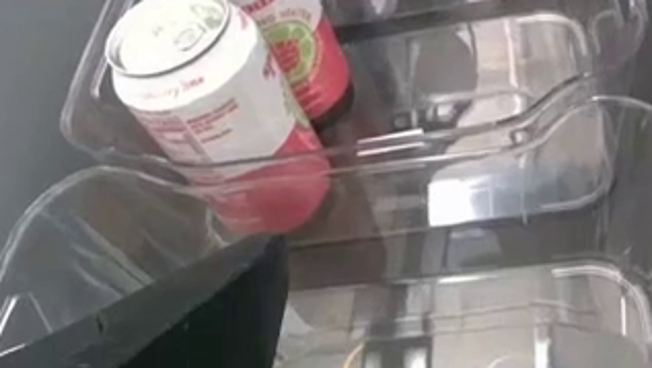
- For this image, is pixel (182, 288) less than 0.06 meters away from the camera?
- No
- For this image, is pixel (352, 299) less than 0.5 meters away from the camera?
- Yes
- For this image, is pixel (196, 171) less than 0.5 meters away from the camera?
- Yes
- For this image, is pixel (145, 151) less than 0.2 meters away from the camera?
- No
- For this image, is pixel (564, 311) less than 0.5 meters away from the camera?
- Yes
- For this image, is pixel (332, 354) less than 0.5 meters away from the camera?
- Yes
